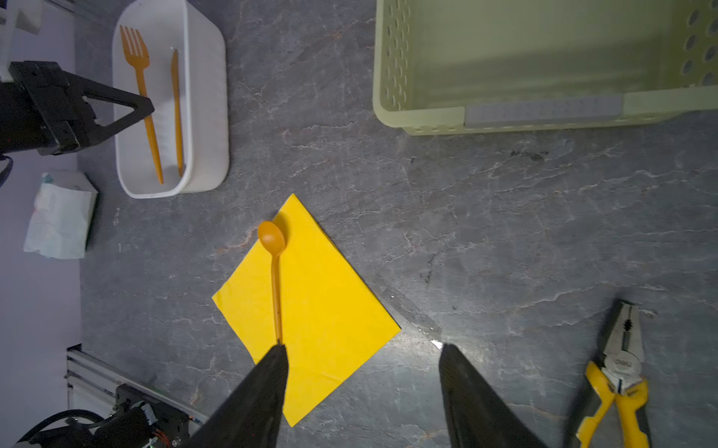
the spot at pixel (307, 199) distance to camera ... 0.313m
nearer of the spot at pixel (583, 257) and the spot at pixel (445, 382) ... The spot at pixel (445, 382)
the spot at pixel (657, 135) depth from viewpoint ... 0.190m
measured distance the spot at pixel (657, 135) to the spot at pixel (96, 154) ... 0.831m
